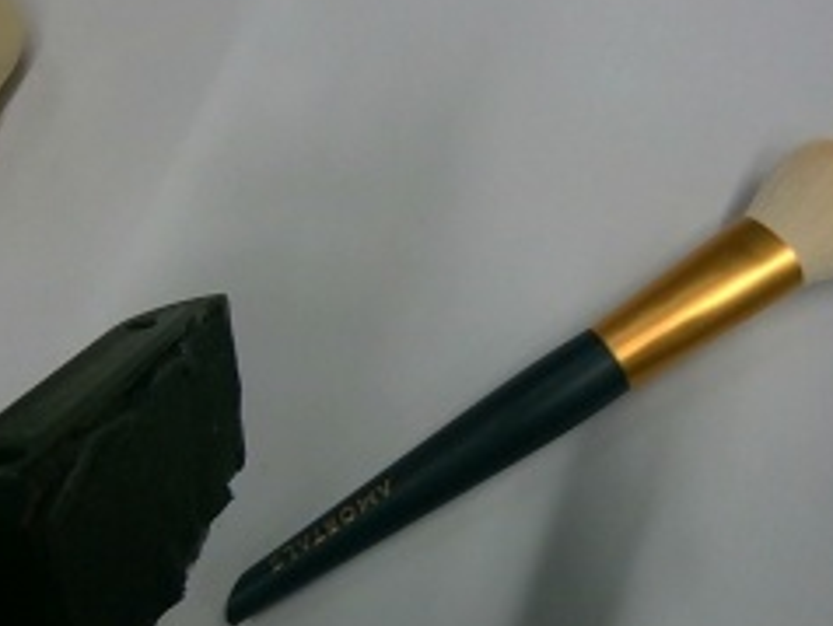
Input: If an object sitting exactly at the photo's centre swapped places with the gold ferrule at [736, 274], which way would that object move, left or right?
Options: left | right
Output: right
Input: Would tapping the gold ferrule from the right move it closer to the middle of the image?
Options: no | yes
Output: yes
